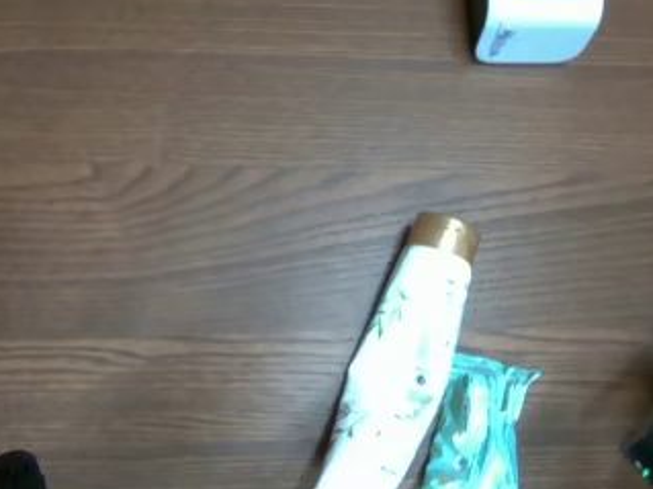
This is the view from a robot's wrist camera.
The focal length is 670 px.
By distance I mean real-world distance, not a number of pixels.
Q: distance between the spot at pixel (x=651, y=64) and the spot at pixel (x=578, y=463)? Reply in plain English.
They're about 329 mm apart.
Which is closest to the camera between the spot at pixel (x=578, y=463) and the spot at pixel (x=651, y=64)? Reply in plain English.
The spot at pixel (x=578, y=463) is in front.
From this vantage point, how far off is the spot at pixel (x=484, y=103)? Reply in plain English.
Roughly 515 mm from the viewpoint.
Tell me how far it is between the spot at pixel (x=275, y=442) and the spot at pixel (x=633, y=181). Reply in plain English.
That's roughly 339 mm.
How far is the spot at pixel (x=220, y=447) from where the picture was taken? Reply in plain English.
448 mm.
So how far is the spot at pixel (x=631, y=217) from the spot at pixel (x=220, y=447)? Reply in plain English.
I'd say 351 mm.
